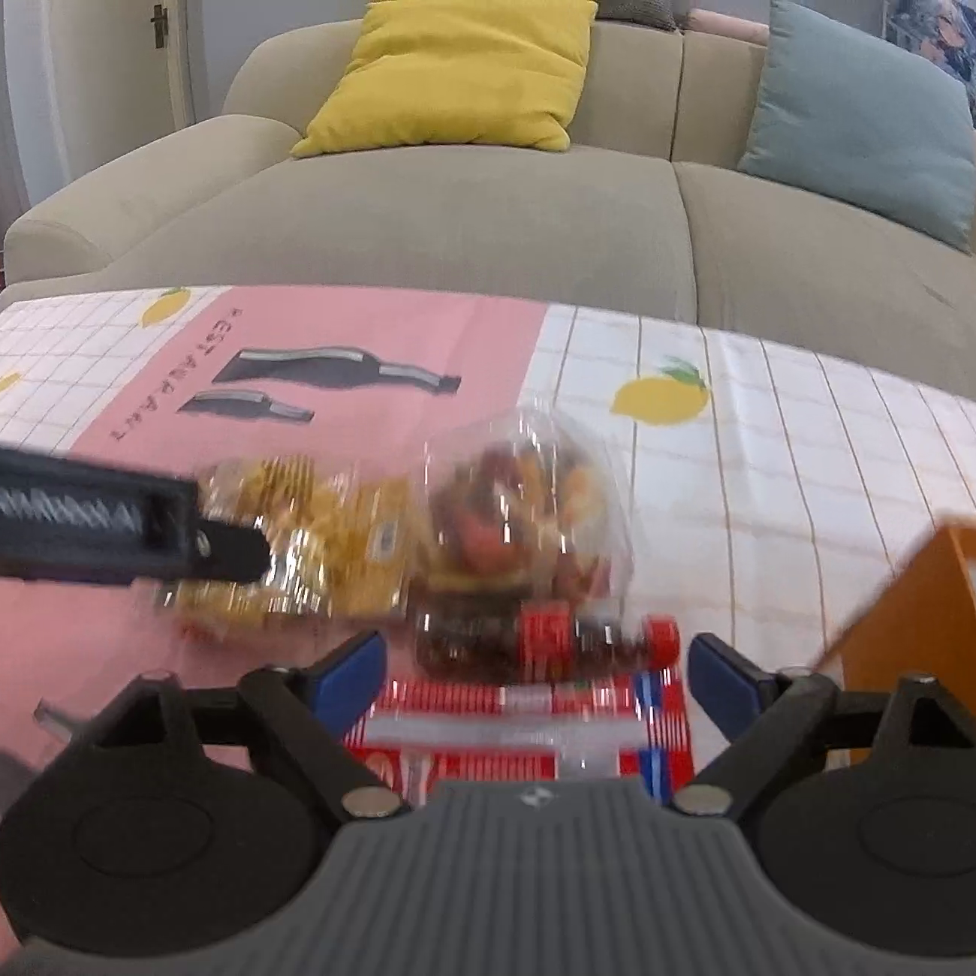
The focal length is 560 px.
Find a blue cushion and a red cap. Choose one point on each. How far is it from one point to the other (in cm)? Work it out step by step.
Blue cushion: at (857, 120), depth ≈ 67.8 cm
Red cap: at (661, 635), depth ≈ 20.8 cm
Gap across the image ≈ 87.0 cm
Depth gap = 67.8 - 20.8 = 47.0 cm
Distance = sqrt(gap across the image^2 + depth gap^2) = sqrt(87.0^2 + 47.0^2) = 98.9 cm
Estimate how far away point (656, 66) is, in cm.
79.7
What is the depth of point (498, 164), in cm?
64.5
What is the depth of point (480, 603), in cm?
20.6
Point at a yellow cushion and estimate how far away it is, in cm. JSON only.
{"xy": [495, 73], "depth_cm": 69.4}
